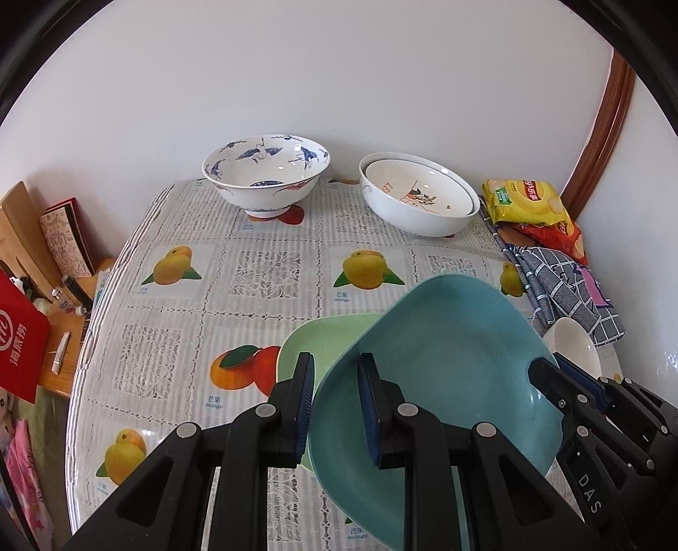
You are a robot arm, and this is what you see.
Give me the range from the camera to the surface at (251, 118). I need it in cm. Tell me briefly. Estimated at 35.2 cm.
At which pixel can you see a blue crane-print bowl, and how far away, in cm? (266, 174), 39.1 cm
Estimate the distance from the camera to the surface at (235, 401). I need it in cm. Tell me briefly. It's 21.1 cm away.
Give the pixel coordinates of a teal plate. (449, 382)
